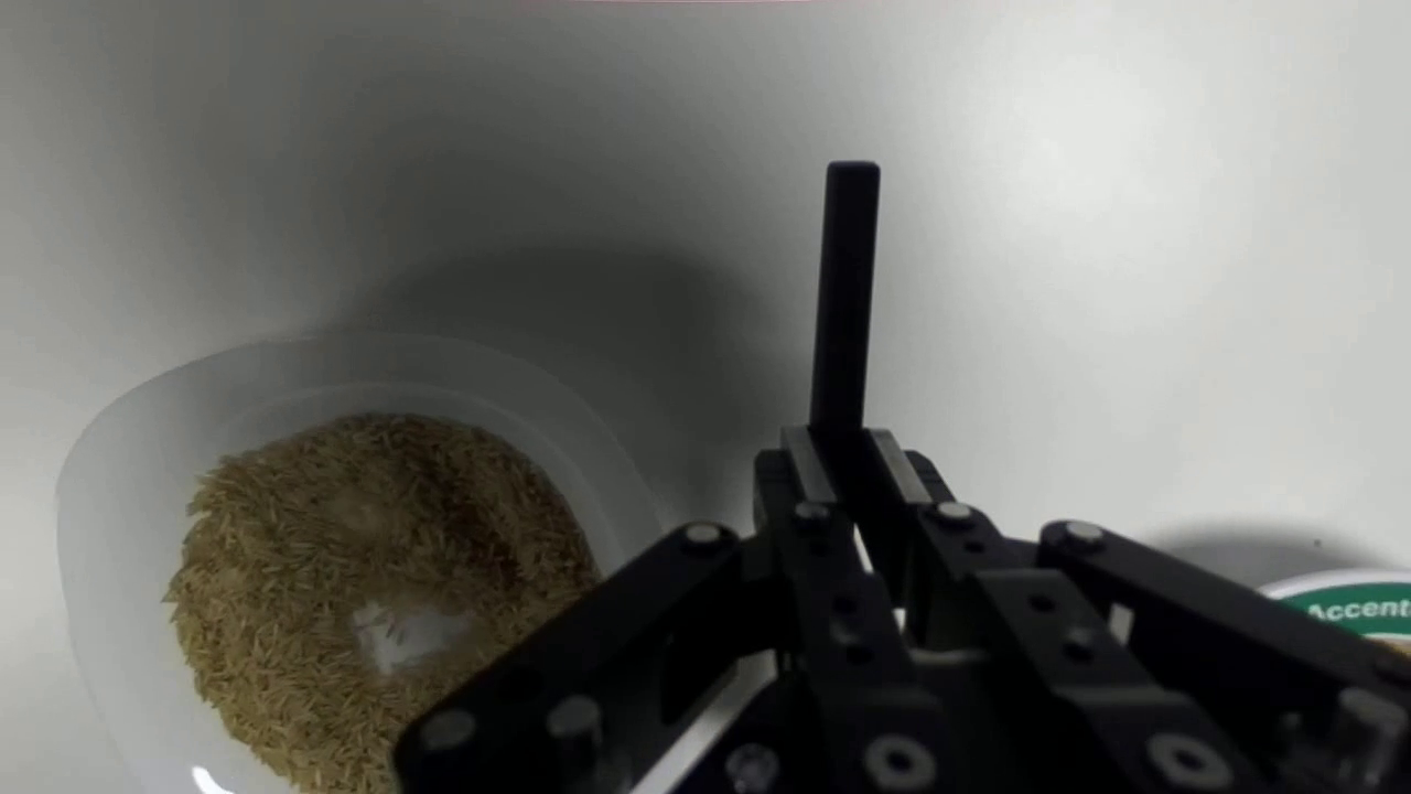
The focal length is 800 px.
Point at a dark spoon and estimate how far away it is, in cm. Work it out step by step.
Position in the image: (848, 288)
Endpoints: (835, 431), (854, 162)
Size in pixels = sqrt((854 - 835)^2 + (431 - 162)^2) = 270 px
True size ≈ 5.3 cm
Distance from the camera = focal length * true size / size in pixels = 800 * 5.3 / 270 = 15.7 cm
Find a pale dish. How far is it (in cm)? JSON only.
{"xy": [122, 551], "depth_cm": 28.6}
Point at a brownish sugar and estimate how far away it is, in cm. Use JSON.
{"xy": [288, 575], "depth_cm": 29.3}
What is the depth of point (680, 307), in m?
0.273
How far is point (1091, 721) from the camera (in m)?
0.080
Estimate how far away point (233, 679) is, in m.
0.299
